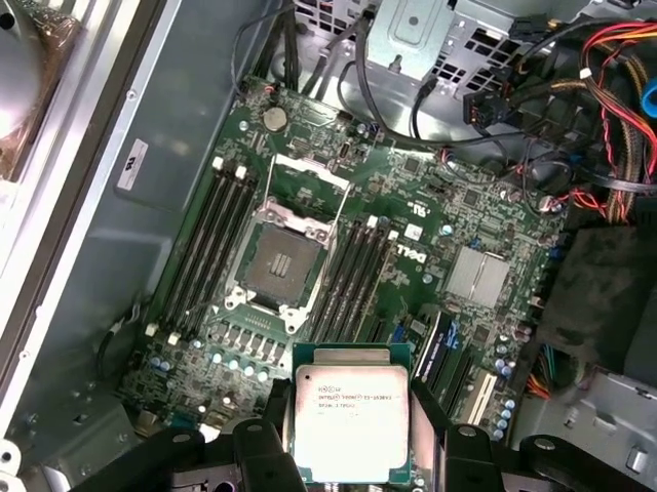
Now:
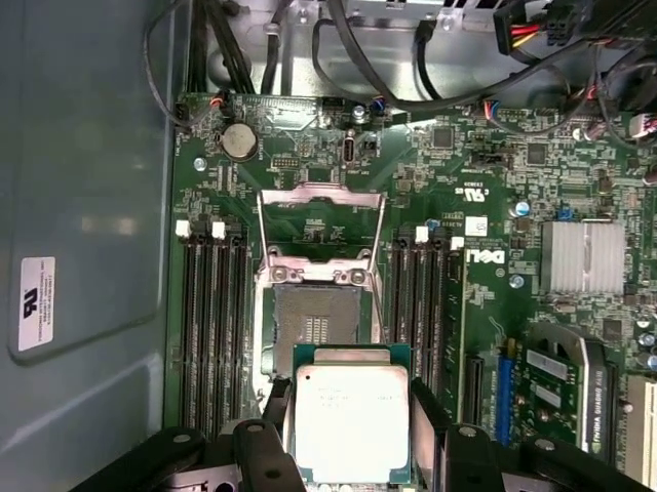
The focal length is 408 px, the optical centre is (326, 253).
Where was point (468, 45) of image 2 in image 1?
[453, 109]
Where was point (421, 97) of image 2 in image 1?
[408, 133]
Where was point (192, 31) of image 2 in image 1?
[270, 34]
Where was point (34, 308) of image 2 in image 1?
[130, 167]
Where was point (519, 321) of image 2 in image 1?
[420, 306]
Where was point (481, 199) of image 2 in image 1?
[423, 215]
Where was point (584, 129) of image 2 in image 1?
[509, 193]
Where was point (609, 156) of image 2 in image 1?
[519, 216]
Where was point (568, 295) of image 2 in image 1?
[459, 300]
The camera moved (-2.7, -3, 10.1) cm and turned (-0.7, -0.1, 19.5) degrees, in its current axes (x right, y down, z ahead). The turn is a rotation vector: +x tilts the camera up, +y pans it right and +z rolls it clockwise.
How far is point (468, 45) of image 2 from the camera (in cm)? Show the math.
Match in image 1: (453, 109)
Lens distortion: small
With the camera's turn undone = (453, 109) rotated by (0.7, 0.1, -19.5) degrees = (398, 69)
Parallax in x = 398 - 468 = -70 px
Pixels from centre = 398 - 326 = 72 px
Depth = (focal length * move right - pixels from centre * move ahead) / parallax = (408 * (-2.7) - 72 * 10.1) / (-70) = (-1101.6 - 727.2) / (-70) = -1828.8 / (-70) = 26.1 cm
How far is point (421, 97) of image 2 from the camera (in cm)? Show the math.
Match in image 1: (408, 133)
Lens distortion: small
With the camera's turn undone = (408, 133) rotated by (0.7, 0.1, -19.5) degrees = (363, 107)
Parallax in x = 363 - 421 = -58 px
Pixels from centre = 363 - 326 = 37 px
Depth = (focal length * move right - pixels from centre * move ahead) / parallax = (408 * (-2.7) - 37 * 10.1) / (-58) = (-1101.6 - 373.7) / (-58) = -1475.3 / (-58) = 25.4 cm
